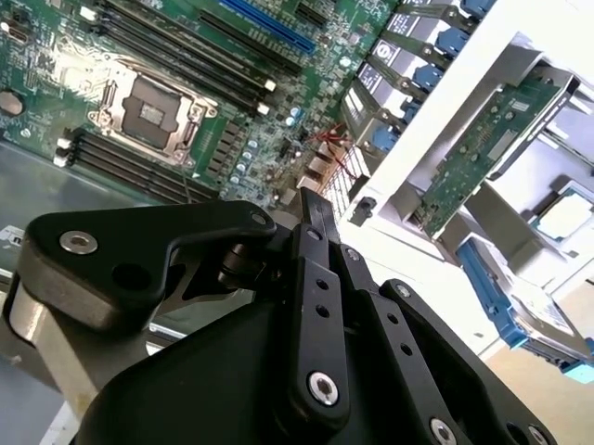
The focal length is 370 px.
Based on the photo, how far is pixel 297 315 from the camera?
0.076 metres

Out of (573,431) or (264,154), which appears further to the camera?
(573,431)

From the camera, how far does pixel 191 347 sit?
67mm

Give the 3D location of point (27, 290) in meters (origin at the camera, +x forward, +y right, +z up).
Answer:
(0.067, -0.050, -0.013)

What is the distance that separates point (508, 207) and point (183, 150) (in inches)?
11.64

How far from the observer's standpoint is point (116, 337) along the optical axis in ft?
0.222

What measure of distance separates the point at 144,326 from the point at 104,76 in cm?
31.1

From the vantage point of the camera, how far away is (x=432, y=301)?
477 mm

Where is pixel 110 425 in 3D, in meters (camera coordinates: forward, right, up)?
(0.049, -0.025, -0.028)

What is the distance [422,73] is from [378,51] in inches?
3.82

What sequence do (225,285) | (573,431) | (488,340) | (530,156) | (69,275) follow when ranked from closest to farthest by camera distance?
(69,275)
(225,285)
(530,156)
(488,340)
(573,431)

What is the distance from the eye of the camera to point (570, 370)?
0.304 meters

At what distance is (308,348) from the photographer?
68mm

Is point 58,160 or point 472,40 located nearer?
point 472,40

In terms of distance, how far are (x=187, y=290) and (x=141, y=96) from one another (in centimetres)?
27.5

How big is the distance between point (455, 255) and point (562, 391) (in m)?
2.246

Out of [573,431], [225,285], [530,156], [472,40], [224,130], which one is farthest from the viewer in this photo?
[573,431]

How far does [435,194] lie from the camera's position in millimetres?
341

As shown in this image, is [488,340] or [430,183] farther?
[488,340]

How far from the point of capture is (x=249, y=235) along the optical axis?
10.3 centimetres

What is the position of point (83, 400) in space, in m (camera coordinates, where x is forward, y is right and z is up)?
(0.061, -0.035, -0.030)

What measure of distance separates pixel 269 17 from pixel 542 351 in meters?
0.350

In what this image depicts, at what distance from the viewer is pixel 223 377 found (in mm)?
64
